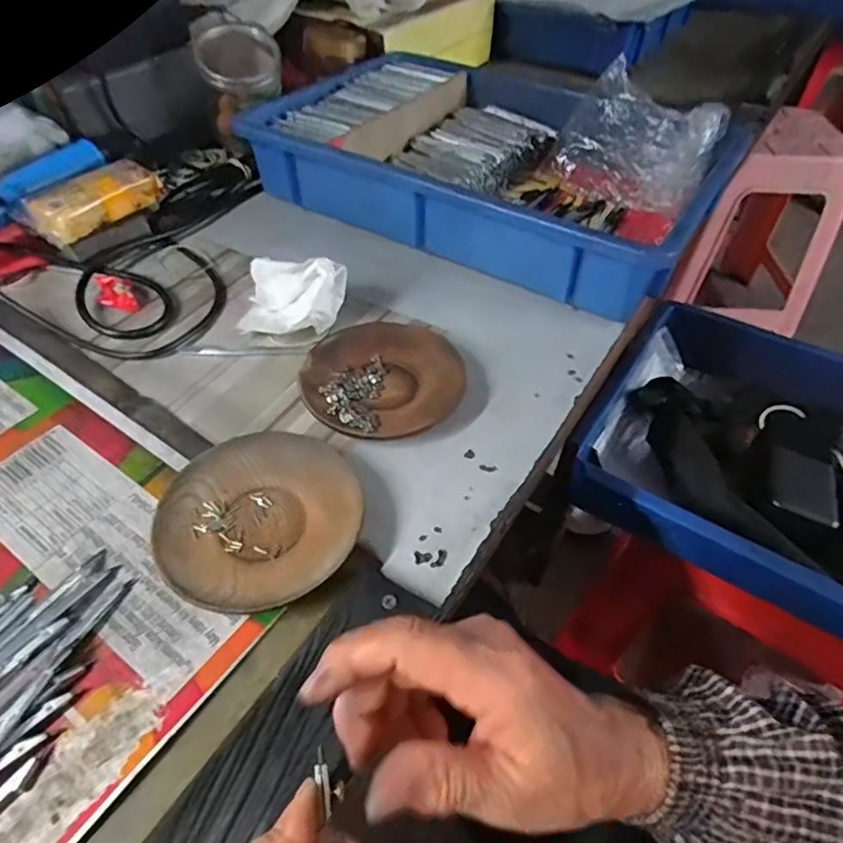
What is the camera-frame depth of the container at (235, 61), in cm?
61.7
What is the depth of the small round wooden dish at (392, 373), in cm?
41.6
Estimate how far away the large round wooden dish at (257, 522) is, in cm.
33.5
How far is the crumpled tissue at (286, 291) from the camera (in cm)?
46.0
